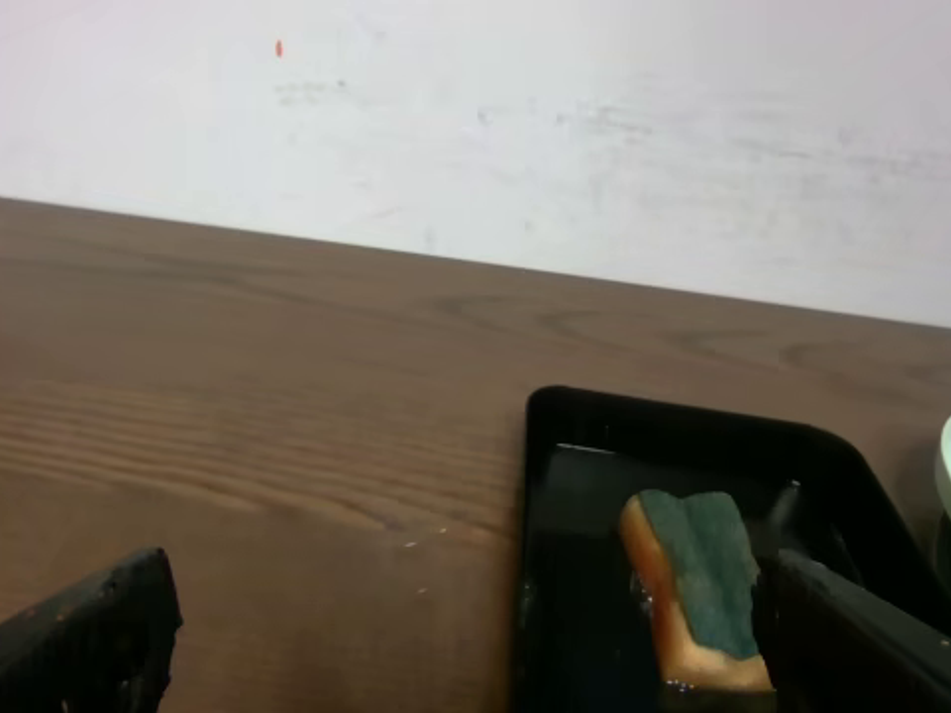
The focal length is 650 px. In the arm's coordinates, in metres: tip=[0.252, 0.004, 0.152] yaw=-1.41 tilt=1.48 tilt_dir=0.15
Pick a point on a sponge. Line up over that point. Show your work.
Sponge: at (684, 535)
Going straight down, the gripper lands: below the image
Gap right in the image ≈ 0.118 m
Gap up in the image ≈ 0.144 m
Image right, in the arm's axes = (cos(yaw), sin(yaw)) = (cos(-1.41), sin(-1.41)) = (0.160, -0.987)
Image up, in the arm's axes = (-sin(yaw), cos(yaw)) = (0.987, 0.160)
Move = gap right × image right + gap up × image up = 0.118 × (0.160, -0.987) + 0.144 × (0.987, 0.160) = (0.161, -0.093) m
New position = tip + move = (0.252, 0.004) + (0.161, -0.093) = (0.413, -0.089) m
Length of the move = √(0.161² + (-0.093)²) = 0.186 m
Lined up to begin with (within 0.02 m)? 0.186 ≥ 0.02, so no
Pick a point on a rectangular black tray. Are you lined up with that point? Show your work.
Rectangular black tray: at (617, 446)
Going straight down, the gripper lands: below the image
Gap right in the image ≈ 0.109 m
Gap up in the image ≈ 0.234 m
Image right, in the arm's axes = (cos(yaw), sin(yaw)) = (cos(-1.41), sin(-1.41)) = (0.160, -0.987)
Image up, in the arm's axes = (-sin(yaw), cos(yaw)) = (0.987, 0.160)
Move = gap right × image right + gap up × image up = 0.109 × (0.160, -0.987) + 0.234 × (0.987, 0.160) = (0.248, -0.070) m
New position = tip + move = (0.252, 0.004) + (0.248, -0.070) = (0.500, -0.066) m
Length of the move = √(0.248² + (-0.070)²) = 0.258 m
Lined up (within 0.02 m)? 0.258 ≥ 0.02, so no
